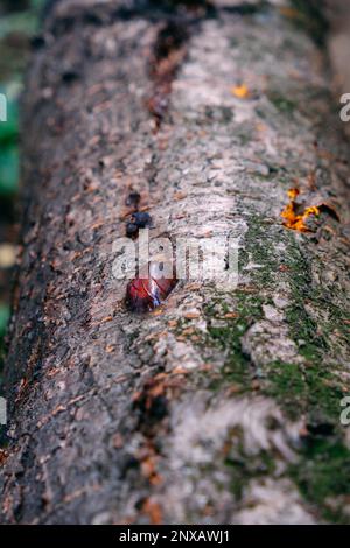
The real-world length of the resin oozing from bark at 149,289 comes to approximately 2.6 cm.
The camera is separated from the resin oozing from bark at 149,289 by 40.1 cm.
